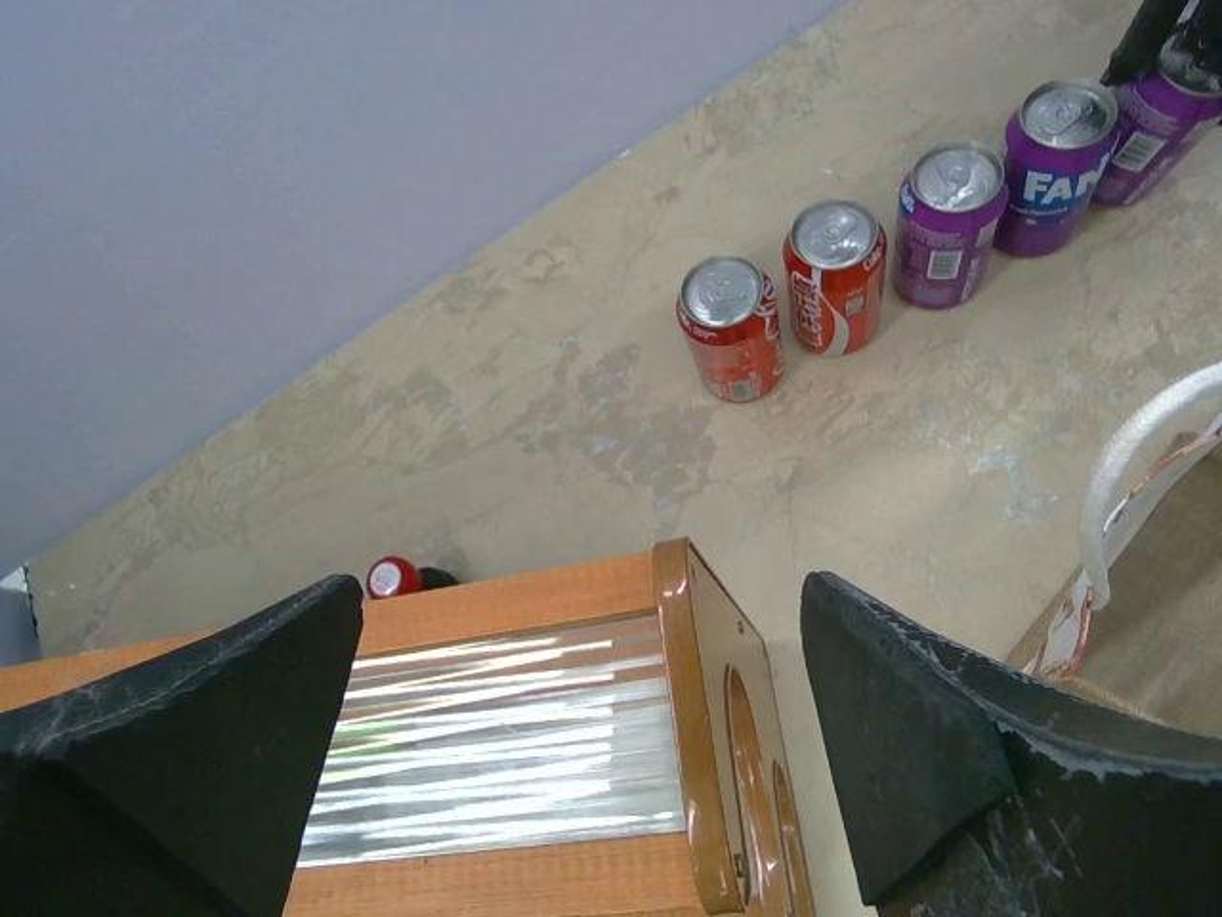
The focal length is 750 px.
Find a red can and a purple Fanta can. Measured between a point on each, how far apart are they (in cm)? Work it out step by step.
Red can: pixel (833, 253), depth ≈ 46.2 cm
Purple Fanta can: pixel (1062, 132), depth ≈ 44.9 cm
Difference in the image plane ≈ 15.5 cm
Depth difference = 46.2 - 44.9 = 1.3 cm
Straight-line distance = √(difference in the image plane² + depth difference²) = √(15.5² + 1.3²) = 15.6 cm
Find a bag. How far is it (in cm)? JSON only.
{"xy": [1142, 600], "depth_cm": 44.9}
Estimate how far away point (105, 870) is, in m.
0.08
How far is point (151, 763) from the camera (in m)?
0.09
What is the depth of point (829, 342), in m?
0.53
